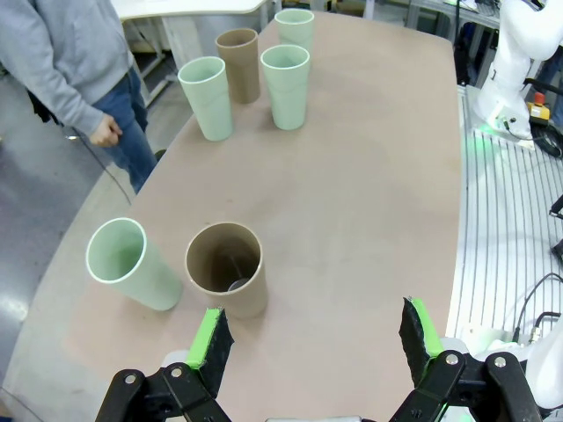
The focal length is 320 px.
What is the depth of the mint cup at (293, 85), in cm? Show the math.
Physical span ~ 7.4 cm
Edges: (268, 91), (307, 82)
Span in the image = sqrt((307 - 268)**2 + (91 - 82)**2) = 40 px
Distance = focal length * physical span / span in the image = 320 * 7.4 / 40 = 59.2 cm
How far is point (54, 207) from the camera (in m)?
1.724
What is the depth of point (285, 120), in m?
0.625
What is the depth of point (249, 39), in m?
0.611
